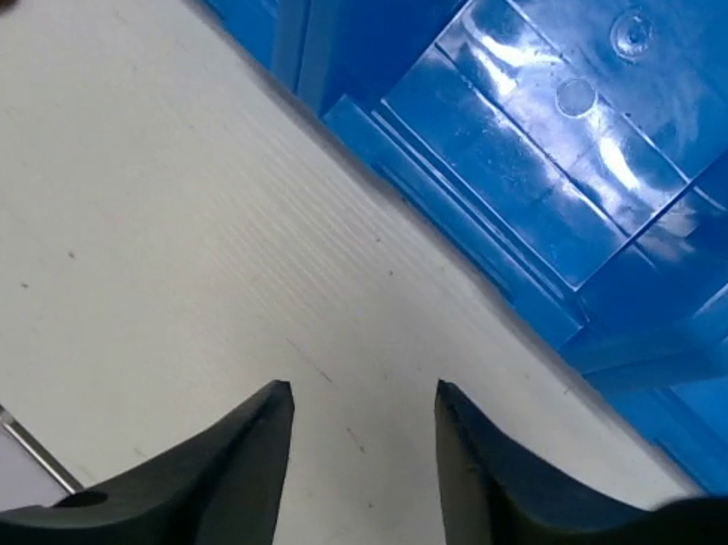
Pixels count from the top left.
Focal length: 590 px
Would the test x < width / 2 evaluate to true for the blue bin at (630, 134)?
no

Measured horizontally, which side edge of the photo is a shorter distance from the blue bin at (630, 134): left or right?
right

